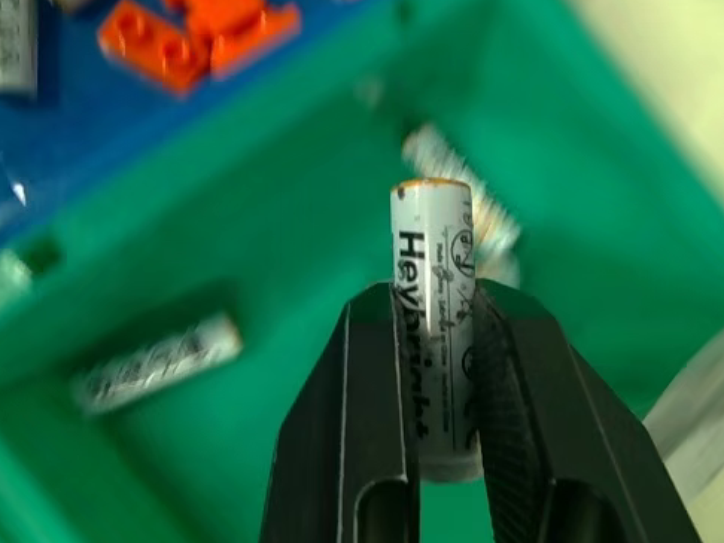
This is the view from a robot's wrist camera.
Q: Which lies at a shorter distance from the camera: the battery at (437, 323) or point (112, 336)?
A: The battery at (437, 323)
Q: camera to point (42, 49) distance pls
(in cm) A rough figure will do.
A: Approx. 18 cm
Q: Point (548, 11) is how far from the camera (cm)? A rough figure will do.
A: Approx. 13 cm
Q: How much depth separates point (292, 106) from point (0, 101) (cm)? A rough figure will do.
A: Approx. 6 cm
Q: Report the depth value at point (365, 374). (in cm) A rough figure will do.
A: Approx. 7 cm
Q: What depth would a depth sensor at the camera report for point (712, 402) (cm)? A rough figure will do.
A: Approx. 13 cm
